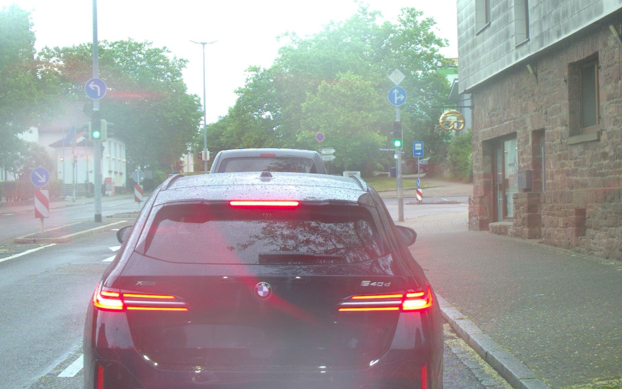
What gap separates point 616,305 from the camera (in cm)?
1192

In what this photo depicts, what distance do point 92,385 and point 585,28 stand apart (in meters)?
13.9

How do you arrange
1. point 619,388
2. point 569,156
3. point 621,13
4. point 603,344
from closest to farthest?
1. point 619,388
2. point 603,344
3. point 621,13
4. point 569,156

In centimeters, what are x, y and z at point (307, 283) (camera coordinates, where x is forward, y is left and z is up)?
(529, 2, -41)

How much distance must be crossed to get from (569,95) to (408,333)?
49.1ft

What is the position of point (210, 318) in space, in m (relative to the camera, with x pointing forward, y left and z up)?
(5.30, 0.46, -0.57)

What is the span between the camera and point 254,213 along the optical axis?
18.5ft

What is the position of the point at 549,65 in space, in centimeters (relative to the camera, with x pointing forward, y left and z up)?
(2087, -436, 233)

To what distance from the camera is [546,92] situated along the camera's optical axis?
69.3ft

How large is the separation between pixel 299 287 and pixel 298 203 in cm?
39

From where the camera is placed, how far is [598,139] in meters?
17.8

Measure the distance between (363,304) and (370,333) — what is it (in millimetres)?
139

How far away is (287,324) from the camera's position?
5294 mm

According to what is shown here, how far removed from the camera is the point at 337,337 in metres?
5.29

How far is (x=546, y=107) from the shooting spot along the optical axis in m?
21.2

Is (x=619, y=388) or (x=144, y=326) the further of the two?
(x=619, y=388)

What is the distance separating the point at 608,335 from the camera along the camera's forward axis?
393 inches

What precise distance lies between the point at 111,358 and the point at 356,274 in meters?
1.21

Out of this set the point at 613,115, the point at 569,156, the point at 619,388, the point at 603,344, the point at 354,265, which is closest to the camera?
the point at 354,265

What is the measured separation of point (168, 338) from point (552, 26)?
15.5 metres

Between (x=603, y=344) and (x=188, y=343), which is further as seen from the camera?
(x=603, y=344)

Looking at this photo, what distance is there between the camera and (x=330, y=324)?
17.4 ft
